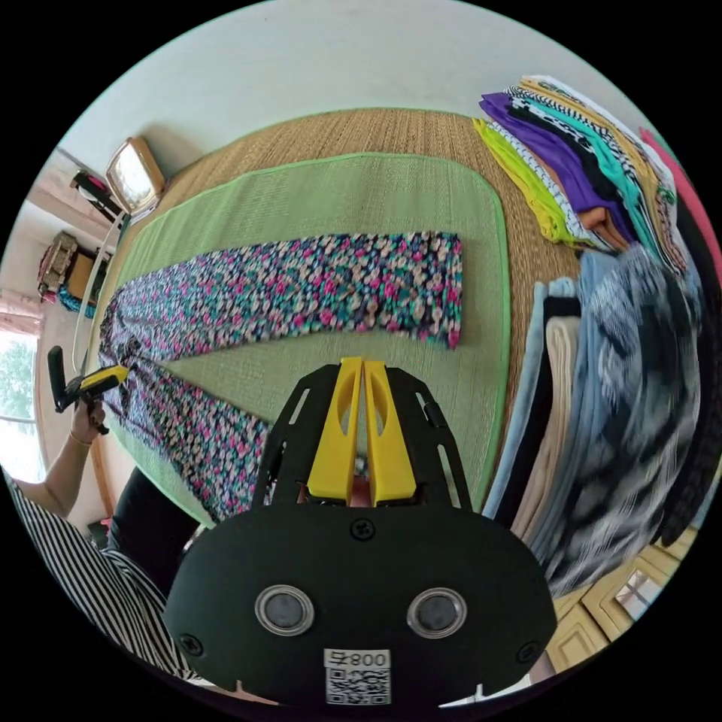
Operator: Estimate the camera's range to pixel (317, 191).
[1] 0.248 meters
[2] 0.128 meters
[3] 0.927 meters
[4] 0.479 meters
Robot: 1
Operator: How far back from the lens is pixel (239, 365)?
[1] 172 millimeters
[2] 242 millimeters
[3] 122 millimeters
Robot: 2
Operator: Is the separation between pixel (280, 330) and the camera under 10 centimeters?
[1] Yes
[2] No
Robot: 2
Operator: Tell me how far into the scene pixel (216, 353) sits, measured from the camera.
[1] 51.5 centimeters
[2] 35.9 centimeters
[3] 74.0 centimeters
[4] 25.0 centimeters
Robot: 4
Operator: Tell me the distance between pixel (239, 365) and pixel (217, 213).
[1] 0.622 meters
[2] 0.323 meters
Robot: 2
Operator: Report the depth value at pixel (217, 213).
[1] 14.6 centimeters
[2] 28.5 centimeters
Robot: 2
